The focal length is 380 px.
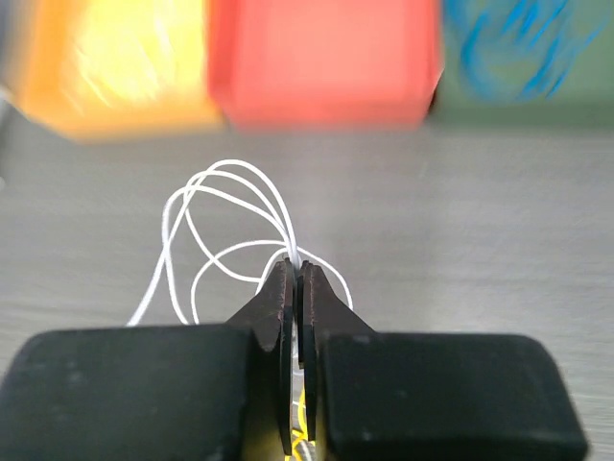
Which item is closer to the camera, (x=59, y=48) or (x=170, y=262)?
(x=170, y=262)

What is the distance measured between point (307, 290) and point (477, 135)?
272 mm

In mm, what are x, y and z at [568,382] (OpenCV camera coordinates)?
(194, 114, 278)

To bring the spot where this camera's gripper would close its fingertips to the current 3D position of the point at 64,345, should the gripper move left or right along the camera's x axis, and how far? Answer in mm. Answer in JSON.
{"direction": "left", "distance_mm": 19}

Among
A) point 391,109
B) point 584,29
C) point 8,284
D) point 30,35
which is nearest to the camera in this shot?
point 391,109

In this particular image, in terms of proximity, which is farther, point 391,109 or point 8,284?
point 8,284

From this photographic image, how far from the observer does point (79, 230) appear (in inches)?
14.83

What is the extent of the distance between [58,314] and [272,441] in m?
0.382

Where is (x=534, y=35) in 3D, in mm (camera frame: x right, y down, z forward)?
(202, -174, 332)

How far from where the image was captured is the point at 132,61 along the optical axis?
1.314ft

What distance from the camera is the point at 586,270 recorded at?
29.0cm

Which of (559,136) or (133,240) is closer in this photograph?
(559,136)

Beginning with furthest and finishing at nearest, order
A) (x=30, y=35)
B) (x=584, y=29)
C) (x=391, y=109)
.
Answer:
1. (x=30, y=35)
2. (x=584, y=29)
3. (x=391, y=109)

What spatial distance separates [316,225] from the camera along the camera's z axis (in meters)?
0.335

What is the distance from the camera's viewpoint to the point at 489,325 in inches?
11.61

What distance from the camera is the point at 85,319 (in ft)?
1.168

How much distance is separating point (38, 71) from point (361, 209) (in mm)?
332

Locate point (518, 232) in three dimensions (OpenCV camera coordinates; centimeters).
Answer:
(17.2, 0.2, 30.5)

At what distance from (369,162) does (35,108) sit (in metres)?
0.316

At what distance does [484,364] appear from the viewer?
0.106 ft

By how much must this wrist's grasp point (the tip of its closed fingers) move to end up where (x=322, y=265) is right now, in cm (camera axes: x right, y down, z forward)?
(1.5, 1.3, 17.8)

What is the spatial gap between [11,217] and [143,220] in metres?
0.157

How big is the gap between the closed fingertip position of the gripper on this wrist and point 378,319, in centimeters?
18.1

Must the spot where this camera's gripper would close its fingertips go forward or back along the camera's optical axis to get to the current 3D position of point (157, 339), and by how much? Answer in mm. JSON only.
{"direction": "back", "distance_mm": 115}

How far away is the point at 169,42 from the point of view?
0.398 m

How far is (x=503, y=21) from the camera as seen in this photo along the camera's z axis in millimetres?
339

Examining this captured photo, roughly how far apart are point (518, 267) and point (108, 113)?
1.208ft
